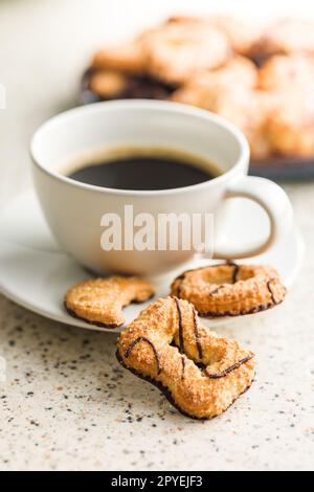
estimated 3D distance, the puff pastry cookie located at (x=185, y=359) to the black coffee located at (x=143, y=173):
11.9cm.
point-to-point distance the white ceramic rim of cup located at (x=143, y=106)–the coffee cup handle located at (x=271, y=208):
9.5cm.
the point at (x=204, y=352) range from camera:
45.7cm.
